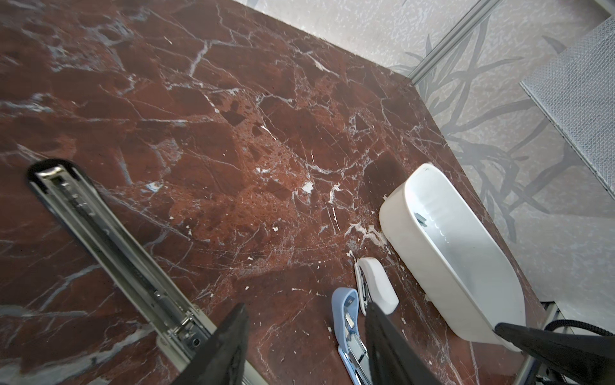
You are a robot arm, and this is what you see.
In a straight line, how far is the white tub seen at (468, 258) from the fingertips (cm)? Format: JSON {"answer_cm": 42.2}
